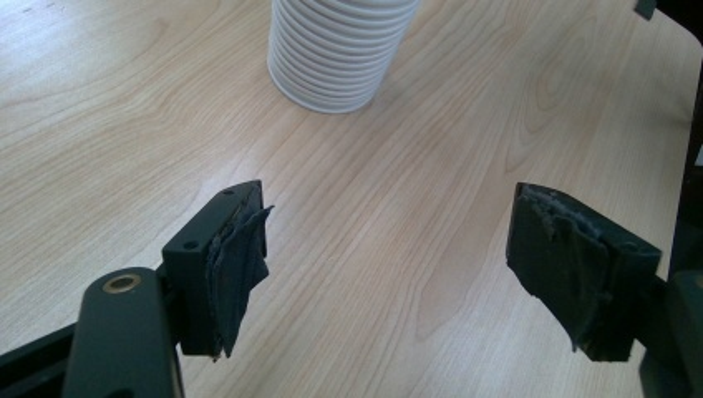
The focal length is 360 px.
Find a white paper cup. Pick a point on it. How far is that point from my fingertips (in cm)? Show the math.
Where the fingertips would meet: pixel (382, 223), depth ≈ 11.4 cm
White paper cup: pixel (335, 37), depth ≈ 16.9 cm
Forward = object depth - fingertip depth = 16.9 - 11.4 = 5.5 cm
Right of the fingertips ≈ -1.7 cm
Down from the fingertips ≈ -8.4 cm
Straight-line distance = sqrt(forward^2 + right^2 + down^2) = sqrt(5.5^2 + (-1.7)^2 + (-8.4)^2) = 10.2 cm
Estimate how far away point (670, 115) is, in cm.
32.2
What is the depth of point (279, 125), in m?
0.204
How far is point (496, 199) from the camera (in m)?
0.225
